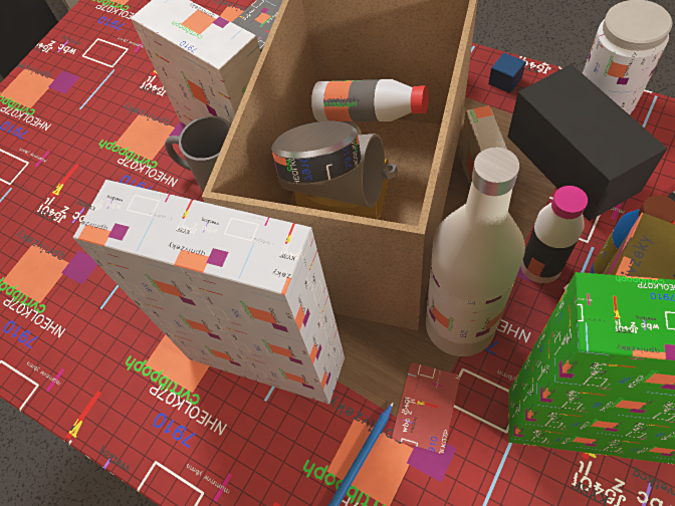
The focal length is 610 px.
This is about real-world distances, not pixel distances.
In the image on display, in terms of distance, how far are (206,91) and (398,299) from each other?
1.124ft

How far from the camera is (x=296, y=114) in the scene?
0.754m

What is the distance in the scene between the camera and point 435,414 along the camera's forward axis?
650 mm

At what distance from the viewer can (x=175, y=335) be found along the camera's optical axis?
62.0 centimetres

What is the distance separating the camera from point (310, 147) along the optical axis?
1.865 feet

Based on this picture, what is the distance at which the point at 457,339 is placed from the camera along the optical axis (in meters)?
0.636

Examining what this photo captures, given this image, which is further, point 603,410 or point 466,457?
point 466,457

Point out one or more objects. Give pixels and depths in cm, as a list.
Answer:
- bottle (475, 259): 50.0 cm
- box (221, 284): 43.2 cm

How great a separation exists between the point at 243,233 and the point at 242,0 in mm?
690

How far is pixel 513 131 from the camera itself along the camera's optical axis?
31.06 inches

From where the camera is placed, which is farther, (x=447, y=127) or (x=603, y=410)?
(x=447, y=127)

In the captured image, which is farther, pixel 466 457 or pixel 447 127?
pixel 466 457

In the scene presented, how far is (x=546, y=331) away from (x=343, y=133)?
0.257 metres

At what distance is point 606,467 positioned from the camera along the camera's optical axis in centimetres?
61.4

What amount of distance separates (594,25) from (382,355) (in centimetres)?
165.1

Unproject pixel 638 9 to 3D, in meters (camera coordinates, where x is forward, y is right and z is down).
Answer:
(0.712, 0.338, -0.275)

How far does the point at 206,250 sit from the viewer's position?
431mm

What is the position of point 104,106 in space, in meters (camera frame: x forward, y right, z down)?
(0.909, -0.355, -0.223)
